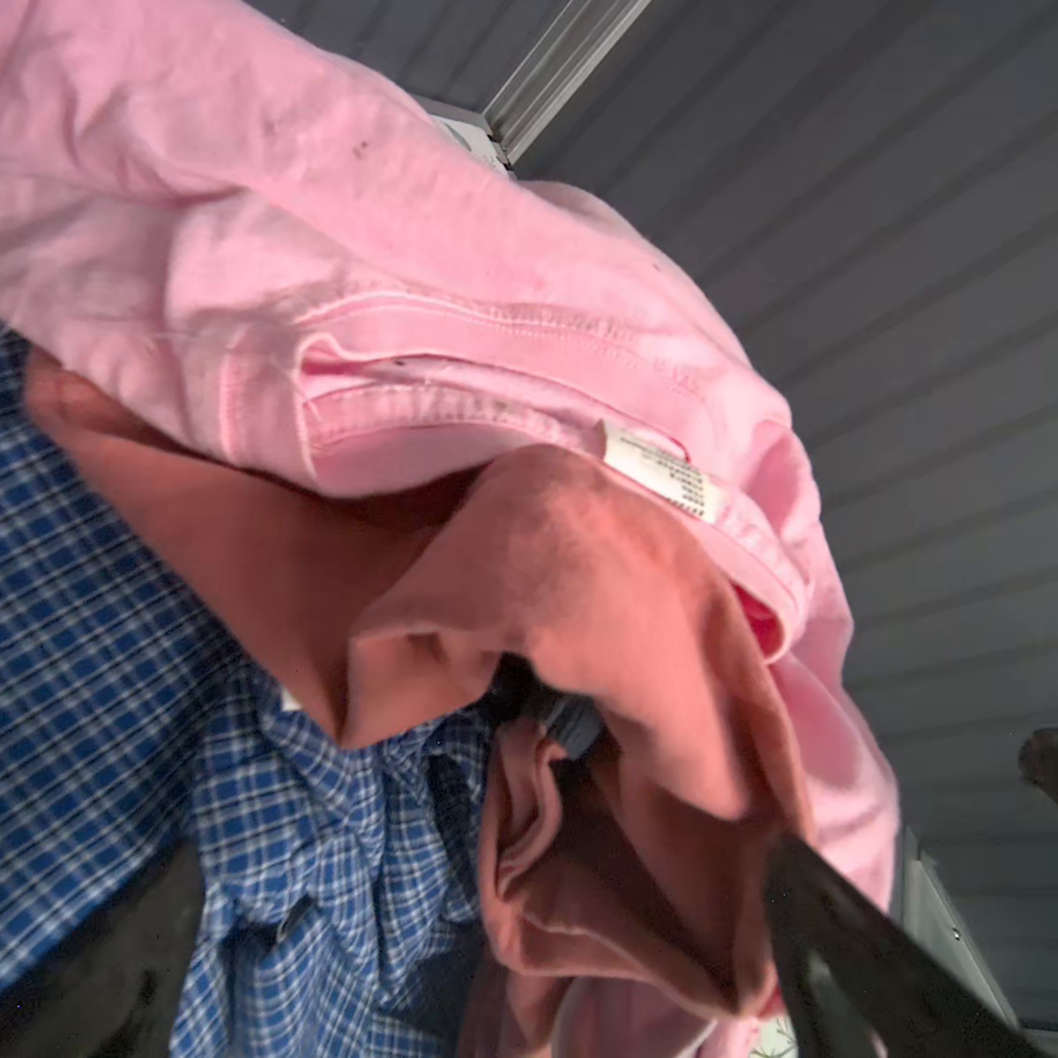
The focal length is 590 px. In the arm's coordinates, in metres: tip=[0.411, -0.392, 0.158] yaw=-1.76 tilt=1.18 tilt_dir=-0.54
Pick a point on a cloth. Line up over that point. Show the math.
Cloth: at (530, 560)
Where the gripper would land: (283, 897)
Offset right in the image: about -0.009 m (measured parallel to the ground, though from here the point appears right of the landing spot)
Offset up in the image: about 0.038 m
Image right, in the arm's axes = (cos(yaw), sin(yaw)) = (cos(-1.76), sin(-1.76)) = (-0.188, -0.982)
Image up, in the arm's axes = (-sin(yaw), cos(yaw)) = (0.982, -0.188)
Move = offset right * image right + offset up * image up = -0.009 * (-0.188, -0.982) + 0.038 * (0.982, -0.188) = (0.039, 0.002) m
New position = tip + move = (0.411, -0.392) + (0.039, 0.002) = (0.450, -0.390) m
Distance to move = sqrt(0.039^2 + 0.002^2) = 0.039 m
Lined up already (within 0.02 m)? 0.039 >= 0.02, so no
